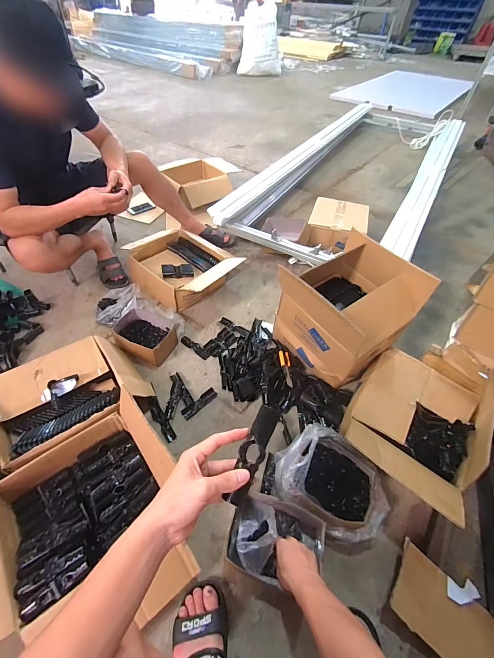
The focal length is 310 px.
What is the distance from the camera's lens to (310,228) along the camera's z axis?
56.94 inches

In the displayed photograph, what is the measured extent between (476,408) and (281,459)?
54.9cm

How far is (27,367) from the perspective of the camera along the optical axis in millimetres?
878

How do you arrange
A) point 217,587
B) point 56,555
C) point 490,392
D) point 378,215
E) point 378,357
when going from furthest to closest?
point 378,215
point 378,357
point 490,392
point 217,587
point 56,555

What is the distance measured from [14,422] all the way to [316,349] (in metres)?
0.893

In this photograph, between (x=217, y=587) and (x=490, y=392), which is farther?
(x=490, y=392)

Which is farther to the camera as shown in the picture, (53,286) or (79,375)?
(53,286)

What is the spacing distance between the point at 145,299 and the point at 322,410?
0.795 meters

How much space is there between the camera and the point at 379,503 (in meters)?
0.792

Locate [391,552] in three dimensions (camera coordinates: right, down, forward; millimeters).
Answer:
(347, 539, 792)

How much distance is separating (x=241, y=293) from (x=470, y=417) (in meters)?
0.875

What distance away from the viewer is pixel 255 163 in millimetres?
2205

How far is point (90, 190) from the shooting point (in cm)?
87.0

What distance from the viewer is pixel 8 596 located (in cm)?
56.9

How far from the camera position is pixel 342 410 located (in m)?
0.978

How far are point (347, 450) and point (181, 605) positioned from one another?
521 millimetres

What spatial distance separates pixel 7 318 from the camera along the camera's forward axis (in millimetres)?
1113

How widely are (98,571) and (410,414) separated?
0.814m

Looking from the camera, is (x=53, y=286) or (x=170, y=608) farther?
(x=53, y=286)

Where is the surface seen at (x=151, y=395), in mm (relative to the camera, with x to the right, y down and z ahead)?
(-298, 203, 951)

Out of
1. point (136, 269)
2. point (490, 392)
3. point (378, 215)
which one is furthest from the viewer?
point (378, 215)

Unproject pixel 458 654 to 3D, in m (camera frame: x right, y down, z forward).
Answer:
(0.417, 0.643, 0.665)

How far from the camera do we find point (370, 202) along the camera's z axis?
1.893 m
